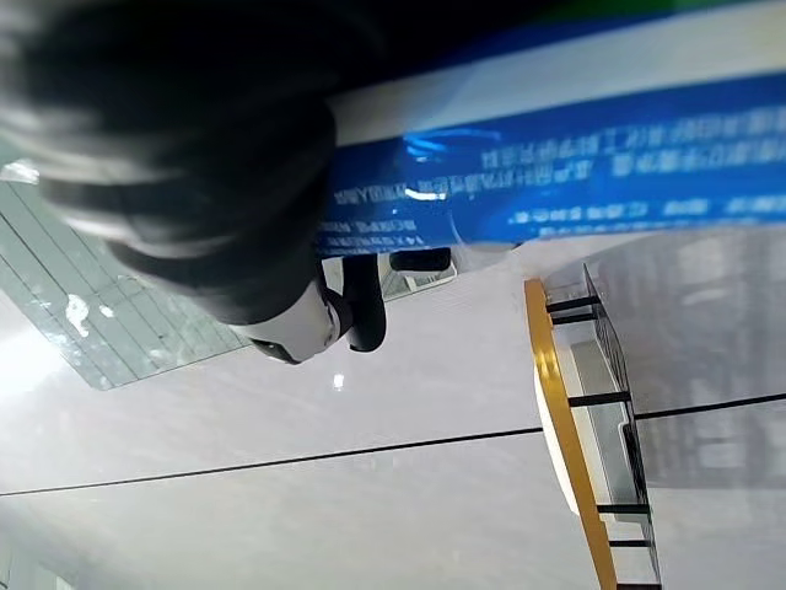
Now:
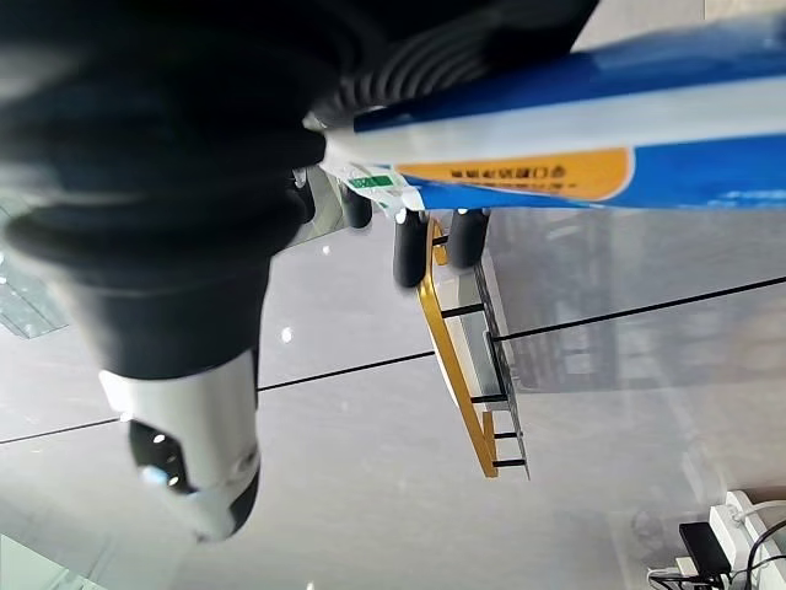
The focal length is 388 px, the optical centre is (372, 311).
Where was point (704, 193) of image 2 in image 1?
moved
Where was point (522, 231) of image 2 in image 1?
[650, 294]
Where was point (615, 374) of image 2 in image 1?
[765, 470]
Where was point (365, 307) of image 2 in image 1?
[449, 374]
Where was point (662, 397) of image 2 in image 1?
out of view
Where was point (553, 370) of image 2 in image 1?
[682, 461]
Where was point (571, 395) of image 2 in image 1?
[705, 493]
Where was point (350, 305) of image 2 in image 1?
[432, 371]
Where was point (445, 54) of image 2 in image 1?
moved
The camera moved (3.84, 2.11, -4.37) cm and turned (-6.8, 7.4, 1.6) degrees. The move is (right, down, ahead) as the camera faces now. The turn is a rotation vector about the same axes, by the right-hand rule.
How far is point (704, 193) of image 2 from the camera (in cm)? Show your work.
In image 1: it moved, so can't triangulate
Estimated depth ≈ 8.5 cm
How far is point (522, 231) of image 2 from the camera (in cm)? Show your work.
In image 1: (650, 294)
Lens distortion: small
With the camera's turn undone = (650, 294) rotated by (6.8, -7.4, -1.6) degrees = (582, 244)
Parallax in x = 582 − 522 = 60 px
Pixels from centre = 582 − 372 = 210 px
Depth = (focal length × move right − pixels from centre × move ahead) ÷ parallax = (388 × 3.84 − 210 × (-4.37)) ÷ 60 = (1489.92 − (-917.7)) ÷ 60 = 2407.62 ÷ 60 = 40.1 cm
